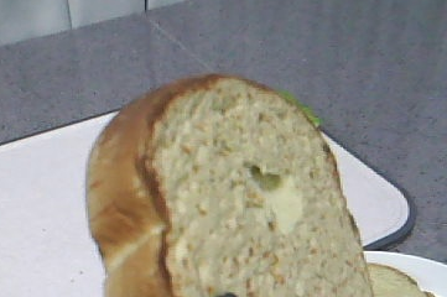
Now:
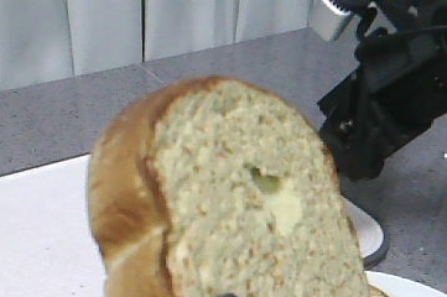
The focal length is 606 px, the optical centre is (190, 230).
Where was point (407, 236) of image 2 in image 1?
[435, 209]
